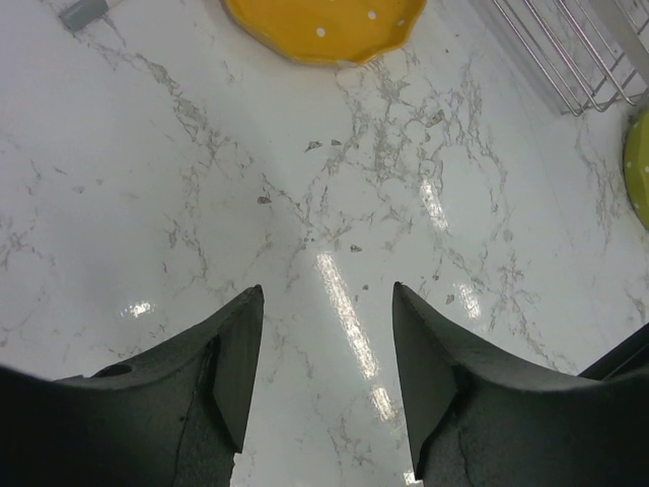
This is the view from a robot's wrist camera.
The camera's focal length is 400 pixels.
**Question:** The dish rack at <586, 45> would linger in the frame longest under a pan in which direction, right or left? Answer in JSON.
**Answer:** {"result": "right"}

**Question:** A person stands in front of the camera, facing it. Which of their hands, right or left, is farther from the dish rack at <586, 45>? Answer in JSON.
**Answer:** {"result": "right"}

